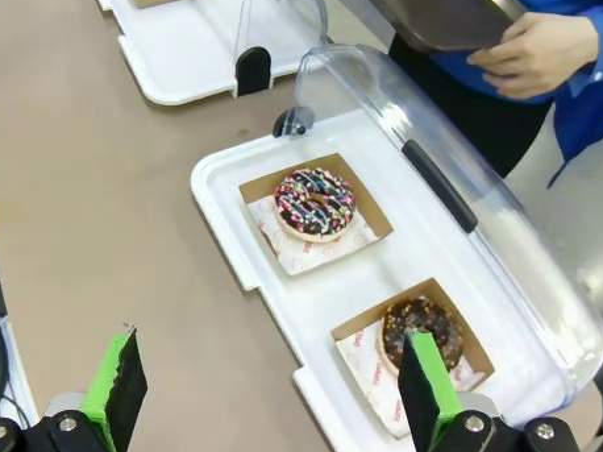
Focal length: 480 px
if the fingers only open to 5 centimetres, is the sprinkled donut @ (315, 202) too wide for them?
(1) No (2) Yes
(2)
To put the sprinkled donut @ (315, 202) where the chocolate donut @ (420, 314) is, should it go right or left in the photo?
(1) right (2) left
(1)
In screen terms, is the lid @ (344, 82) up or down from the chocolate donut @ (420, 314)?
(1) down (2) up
(2)
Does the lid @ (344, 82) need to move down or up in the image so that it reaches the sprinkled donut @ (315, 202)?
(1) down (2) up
(1)
